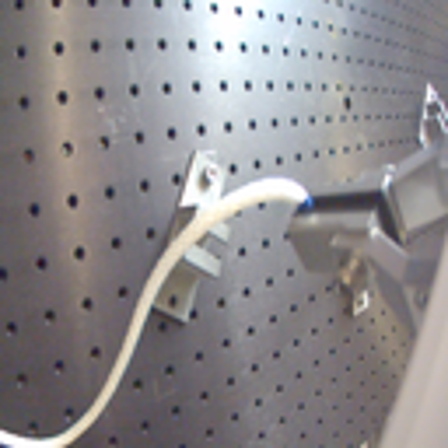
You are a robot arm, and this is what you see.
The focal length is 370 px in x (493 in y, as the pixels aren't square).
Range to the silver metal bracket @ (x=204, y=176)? It's 26.1 centimeters away.
